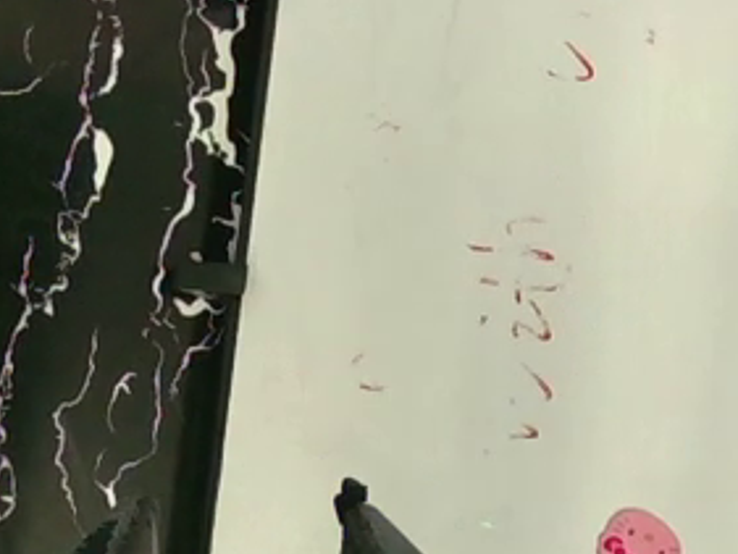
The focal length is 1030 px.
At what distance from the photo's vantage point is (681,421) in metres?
0.383

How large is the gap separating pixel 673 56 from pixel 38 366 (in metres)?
0.283

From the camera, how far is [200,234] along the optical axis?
47.7cm

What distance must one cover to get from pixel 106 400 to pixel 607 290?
0.712 feet

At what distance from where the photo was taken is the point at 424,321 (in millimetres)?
425

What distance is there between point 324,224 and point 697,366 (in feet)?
0.531

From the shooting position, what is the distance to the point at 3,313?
1.400ft

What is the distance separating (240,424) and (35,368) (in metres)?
0.092

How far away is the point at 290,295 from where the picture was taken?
450mm

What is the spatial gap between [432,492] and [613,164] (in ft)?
0.474

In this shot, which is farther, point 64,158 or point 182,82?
point 182,82

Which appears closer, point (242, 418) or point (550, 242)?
point (550, 242)

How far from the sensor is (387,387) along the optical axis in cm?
42.6

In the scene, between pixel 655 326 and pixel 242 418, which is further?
pixel 242 418

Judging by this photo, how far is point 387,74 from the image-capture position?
450mm

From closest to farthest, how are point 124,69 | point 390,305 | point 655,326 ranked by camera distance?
1. point 655,326
2. point 390,305
3. point 124,69

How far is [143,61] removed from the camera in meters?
0.467

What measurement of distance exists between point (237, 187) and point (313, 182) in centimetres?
5.0

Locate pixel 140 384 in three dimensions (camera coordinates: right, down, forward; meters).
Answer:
(-0.104, 0.049, 0.457)

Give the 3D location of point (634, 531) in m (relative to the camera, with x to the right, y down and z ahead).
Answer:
(0.097, 0.094, 0.382)

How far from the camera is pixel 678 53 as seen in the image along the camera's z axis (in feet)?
1.336

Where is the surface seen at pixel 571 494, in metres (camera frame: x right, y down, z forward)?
(0.076, 0.083, 0.392)

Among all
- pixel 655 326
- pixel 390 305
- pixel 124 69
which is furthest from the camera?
pixel 124 69
